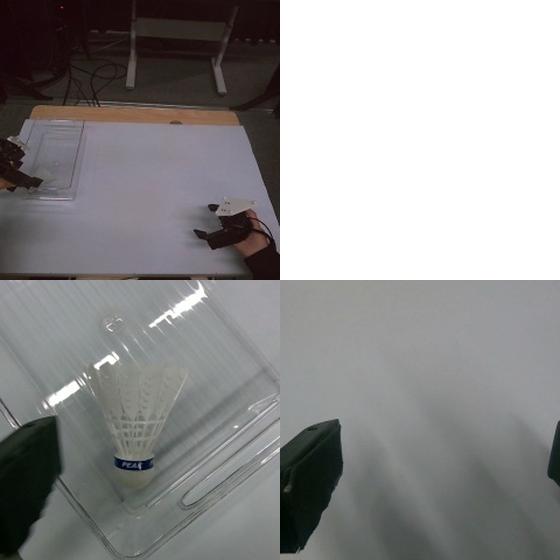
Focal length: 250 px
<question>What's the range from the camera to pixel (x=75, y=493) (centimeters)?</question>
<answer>18.0 cm</answer>
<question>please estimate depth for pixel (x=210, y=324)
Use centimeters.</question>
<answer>19.4 cm</answer>
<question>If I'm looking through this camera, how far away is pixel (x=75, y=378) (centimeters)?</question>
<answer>18.9 cm</answer>
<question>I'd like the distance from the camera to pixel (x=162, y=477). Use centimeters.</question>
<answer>18.3 cm</answer>
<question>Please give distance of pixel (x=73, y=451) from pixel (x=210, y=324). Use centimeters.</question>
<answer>14.2 cm</answer>
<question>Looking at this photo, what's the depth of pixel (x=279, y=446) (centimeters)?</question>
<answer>18.5 cm</answer>
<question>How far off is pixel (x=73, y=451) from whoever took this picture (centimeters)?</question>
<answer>18.3 cm</answer>
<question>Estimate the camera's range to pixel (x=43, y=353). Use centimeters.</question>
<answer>19.1 cm</answer>
